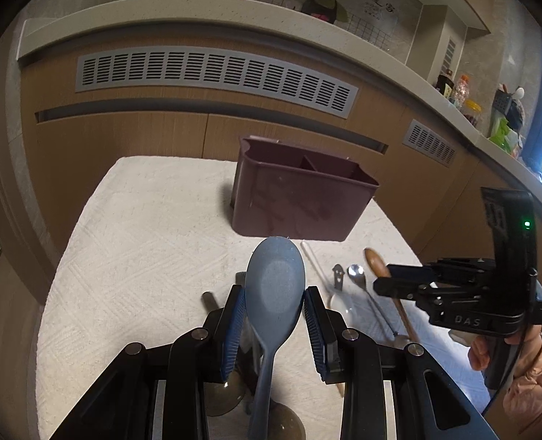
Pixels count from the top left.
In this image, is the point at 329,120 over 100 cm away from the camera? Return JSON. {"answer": false}
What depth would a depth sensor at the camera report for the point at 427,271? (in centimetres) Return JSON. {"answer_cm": 17.8}
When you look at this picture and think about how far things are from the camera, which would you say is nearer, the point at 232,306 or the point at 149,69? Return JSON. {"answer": "point at 232,306"}
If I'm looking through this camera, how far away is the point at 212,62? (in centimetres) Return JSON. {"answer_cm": 32.4}
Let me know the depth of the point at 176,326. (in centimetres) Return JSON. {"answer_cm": 17.2}
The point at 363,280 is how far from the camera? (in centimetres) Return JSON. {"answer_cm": 27.7}
